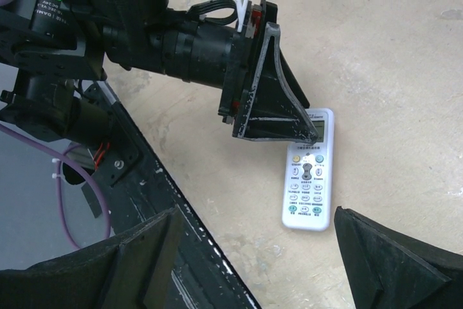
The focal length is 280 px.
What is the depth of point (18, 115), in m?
0.322
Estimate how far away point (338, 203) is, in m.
0.295
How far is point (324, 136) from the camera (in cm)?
29.7
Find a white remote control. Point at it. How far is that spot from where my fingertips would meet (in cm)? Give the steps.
Where the fingertips would meet: at (258, 207), depth ≈ 14.8 cm
White remote control: at (308, 173), depth ≈ 29.2 cm
Forward = object depth - fingertip depth = 29.2 - 14.8 = 14.4 cm
Right of the fingertips ≈ 5.0 cm
Down from the fingertips ≈ -1.0 cm
Total distance = sqrt(forward^2 + right^2 + down^2) = sqrt(14.4^2 + 5.0^2 + (-1.0)^2) = 15.3 cm
